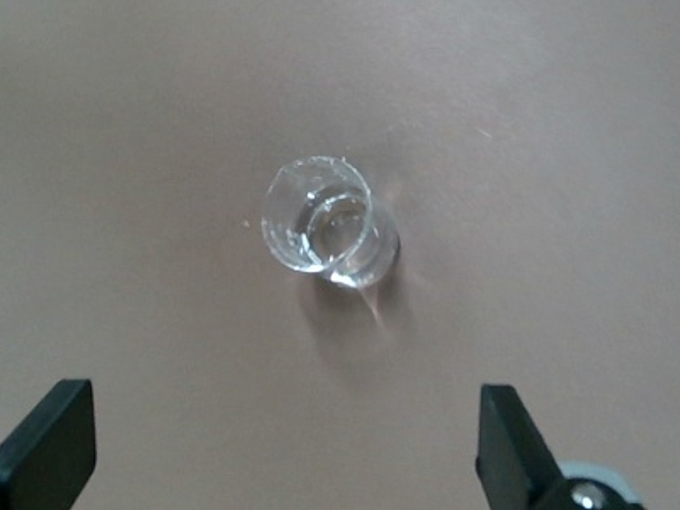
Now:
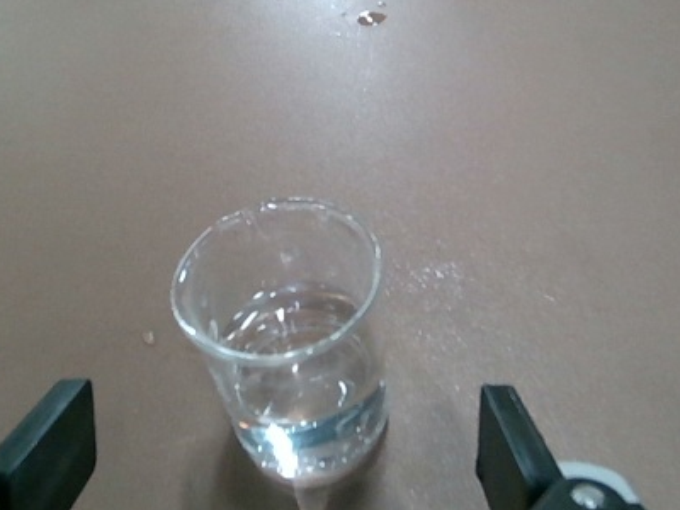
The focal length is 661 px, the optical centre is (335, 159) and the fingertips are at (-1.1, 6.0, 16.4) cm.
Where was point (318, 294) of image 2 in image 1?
[343, 190]
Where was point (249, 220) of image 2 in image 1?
[290, 173]
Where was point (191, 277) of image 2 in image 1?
[270, 218]
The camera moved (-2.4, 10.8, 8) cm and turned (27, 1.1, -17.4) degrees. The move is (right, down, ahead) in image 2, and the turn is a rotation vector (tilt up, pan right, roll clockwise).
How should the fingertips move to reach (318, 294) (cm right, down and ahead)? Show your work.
Same point in image 1: (343, 190)
Lens distortion: small
Without the rotation = (343, 190) rotated by (-27, -1.1, 17.4) degrees = (267, 529)
Shift in y = 529 − 294 = 235 px
Pixels from centre = 529 − 159 = 370 px
Depth = (focal length × move down − pixels from centre × move ahead) ÷ shift = (661 × 10.8 − 370 × 8) ÷ 235 = (7138.8 − 2960) ÷ 235 = 4178.8 ÷ 235 = 17.8 cm
Right of the camera = (x − centre x) × depth ÷ focal length = (318 − 335) × 17.8 ÷ 661 = -0.5 cm
Down from the camera = (y − centre y) × depth ÷ focal length = (294 − 159) × 17.8 ÷ 661 = 3.6 cm
Offset = (right, down, depth) − fingertips = (-0.5, 3.6, 17.8) − (-1.1, 6.0, 16.4) = (0.6, -2.4, 1.4) cm
If I closed now, would that point be between the fingertips? no
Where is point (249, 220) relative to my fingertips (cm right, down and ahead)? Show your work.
Same point in image 1: (290, 173)
Lens distortion: small
Without the rotation = (290, 173) rotated by (-27, -1.1, 17.4) degrees = (216, 489)
Shift in y = 489 − 220 = 269 px
Pixels from centre = 489 − 159 = 330 px
Depth = (focal length × move down − pixels from centre × move ahead) ÷ shift = (661 × 10.8 − 330 × 8) ÷ 269 = (7138.8 − 2640) ÷ 269 = 4498.8 ÷ 269 = 16.7 cm
Right of the camera = (x − centre x) × depth ÷ focal length = (249 − 335) × 16.7 ÷ 661 = -2.2 cm
Down from the camera = (y − centre y) × depth ÷ focal length = (220 − 159) × 16.7 ÷ 661 = 1.5 cm
Offset = (right, down, depth) − fingertips = (-2.2, 1.5, 16.7) − (-1.1, 6.0, 16.4) = (-1.1, -4.5, 0.3) cm
If I closed now, would that point be between the fingertips? no
